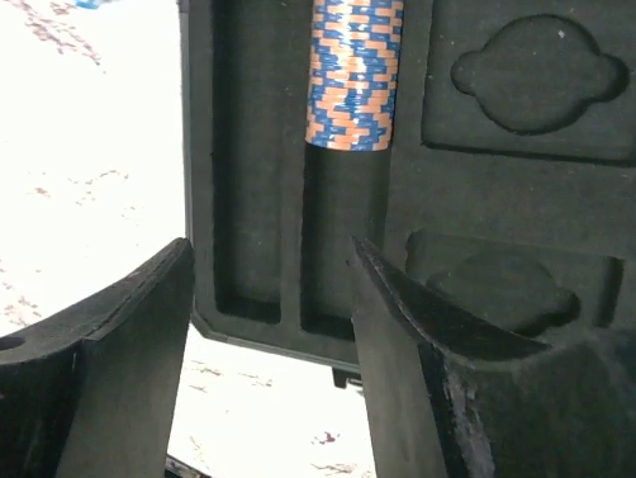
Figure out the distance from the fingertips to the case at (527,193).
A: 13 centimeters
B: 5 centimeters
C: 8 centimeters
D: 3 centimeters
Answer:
A
